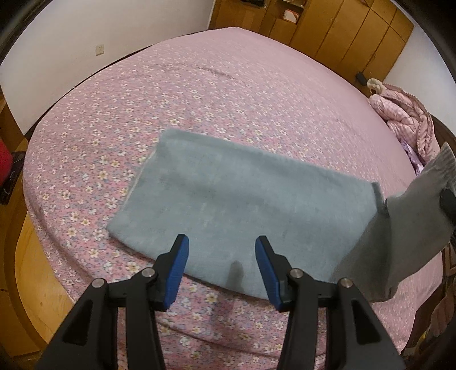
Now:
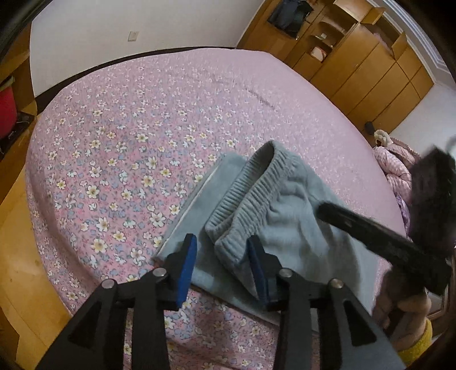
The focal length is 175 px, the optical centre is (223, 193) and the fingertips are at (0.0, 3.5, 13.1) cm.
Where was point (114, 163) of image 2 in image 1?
[78, 168]
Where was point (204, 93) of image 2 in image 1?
[152, 86]
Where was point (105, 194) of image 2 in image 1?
[74, 194]
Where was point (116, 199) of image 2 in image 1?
[82, 195]
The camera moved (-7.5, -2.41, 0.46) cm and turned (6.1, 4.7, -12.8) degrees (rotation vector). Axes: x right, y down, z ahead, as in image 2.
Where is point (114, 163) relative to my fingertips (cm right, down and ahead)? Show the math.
Match in image 1: (78, 168)
Lens distortion: too large to triangulate
Depth ~ 14.3 cm
Right of the camera ~ -10.4 cm
Down from the camera ~ -2.9 cm
From the fingertips = (right, down, depth) - fingertips = (-10.4, -2.9, 14.3) - (0.0, 3.5, 13.1) = (-10.4, -6.4, 1.2) cm
Between the fingers? no
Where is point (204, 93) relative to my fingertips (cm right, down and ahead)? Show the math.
Match in image 1: (152, 86)
Lens distortion: too large to triangulate
Depth ~ 26.4 cm
Right of the camera ~ -3.2 cm
Down from the camera ~ -17.1 cm
From the fingertips = (right, down, depth) - fingertips = (-3.2, -17.1, 26.4) - (0.0, 3.5, 13.1) = (-3.2, -20.6, 13.3) cm
Between the fingers? no
